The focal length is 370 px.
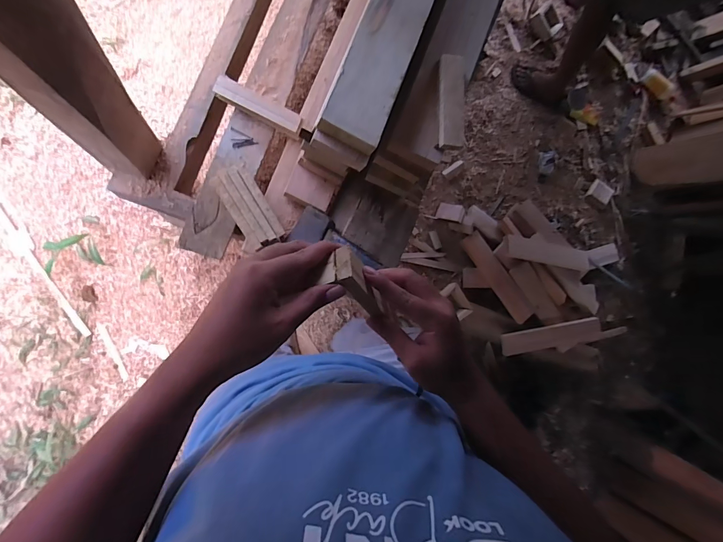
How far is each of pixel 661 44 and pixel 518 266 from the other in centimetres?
134.7

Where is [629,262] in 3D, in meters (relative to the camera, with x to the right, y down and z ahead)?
(1.208, -0.037, 1.658)

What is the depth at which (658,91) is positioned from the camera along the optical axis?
1.712 m

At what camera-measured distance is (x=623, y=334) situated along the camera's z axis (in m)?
1.594

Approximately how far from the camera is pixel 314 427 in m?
0.322

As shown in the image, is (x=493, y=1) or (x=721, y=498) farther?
(x=721, y=498)

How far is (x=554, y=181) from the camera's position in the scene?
62.72 inches

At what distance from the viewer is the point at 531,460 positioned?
39.0cm

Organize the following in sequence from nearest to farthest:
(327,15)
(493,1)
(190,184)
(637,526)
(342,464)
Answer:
(342,464) → (493,1) → (190,184) → (327,15) → (637,526)

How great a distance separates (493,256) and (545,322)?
1.043ft

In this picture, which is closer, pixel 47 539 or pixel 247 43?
pixel 47 539

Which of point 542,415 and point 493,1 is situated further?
point 542,415

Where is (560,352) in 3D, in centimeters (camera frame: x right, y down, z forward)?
(78.5, 32.2, 145.4)

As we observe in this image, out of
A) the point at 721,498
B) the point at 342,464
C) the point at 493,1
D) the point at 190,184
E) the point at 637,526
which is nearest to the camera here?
the point at 342,464

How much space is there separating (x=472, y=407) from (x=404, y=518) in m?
0.190

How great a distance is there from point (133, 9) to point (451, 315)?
7.040ft

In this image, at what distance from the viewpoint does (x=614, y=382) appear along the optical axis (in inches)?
58.17

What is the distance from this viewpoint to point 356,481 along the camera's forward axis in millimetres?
259

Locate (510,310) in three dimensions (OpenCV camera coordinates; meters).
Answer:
(0.583, 0.156, 1.440)

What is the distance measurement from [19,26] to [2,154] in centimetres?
170.9

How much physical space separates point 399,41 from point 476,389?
44.7 cm

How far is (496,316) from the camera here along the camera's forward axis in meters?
1.360

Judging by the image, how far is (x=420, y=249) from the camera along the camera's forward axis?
1419mm
